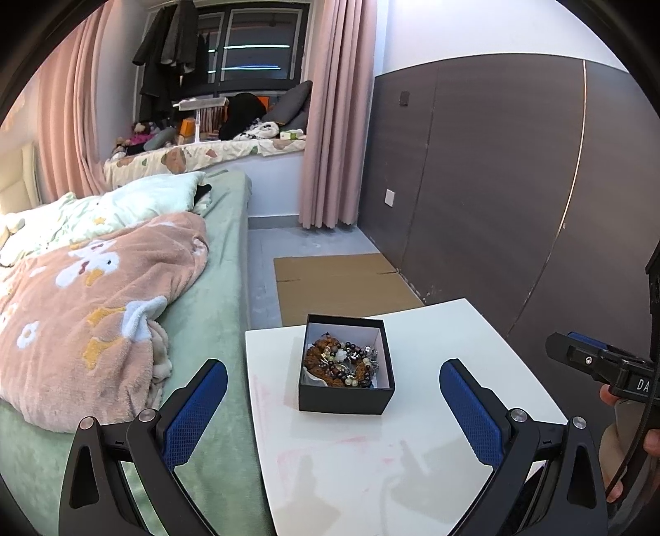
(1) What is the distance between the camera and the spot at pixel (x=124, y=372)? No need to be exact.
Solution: 22 cm
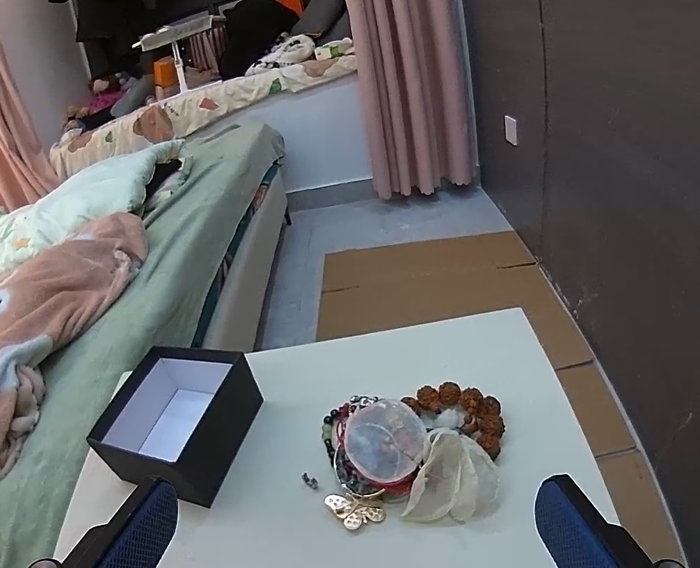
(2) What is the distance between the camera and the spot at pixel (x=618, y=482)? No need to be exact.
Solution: 62 cm
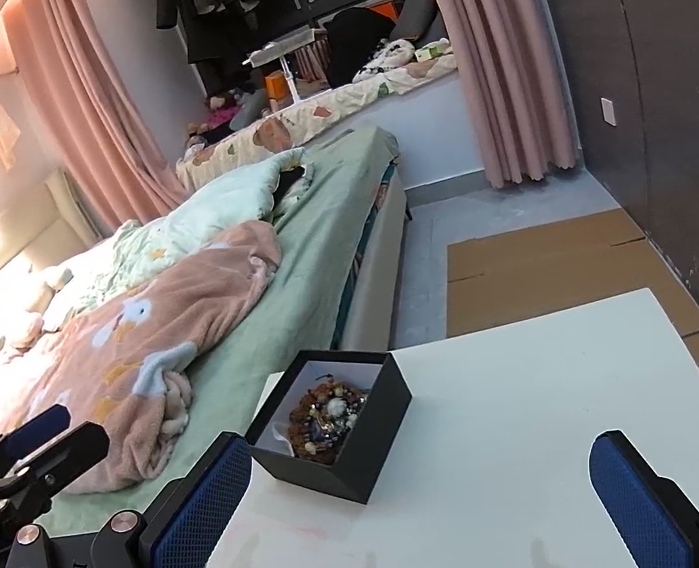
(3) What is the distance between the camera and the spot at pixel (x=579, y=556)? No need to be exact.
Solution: 18 cm
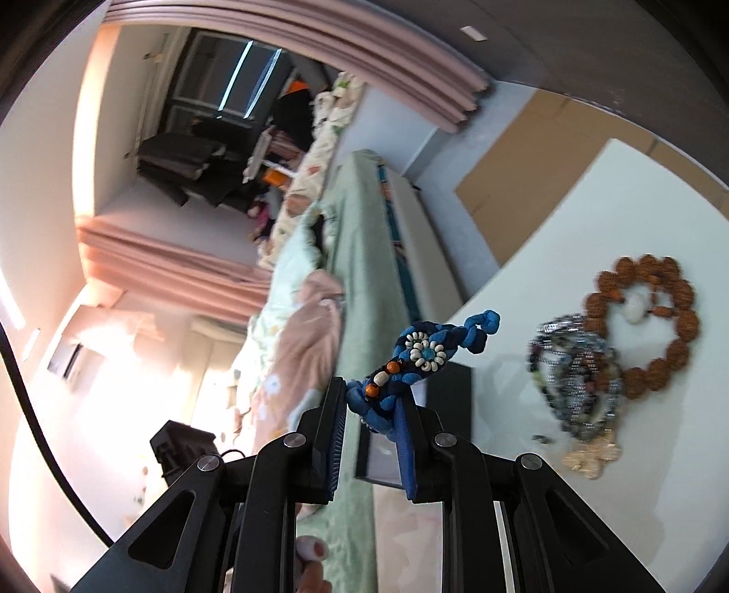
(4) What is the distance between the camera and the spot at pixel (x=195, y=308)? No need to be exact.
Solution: 220 cm
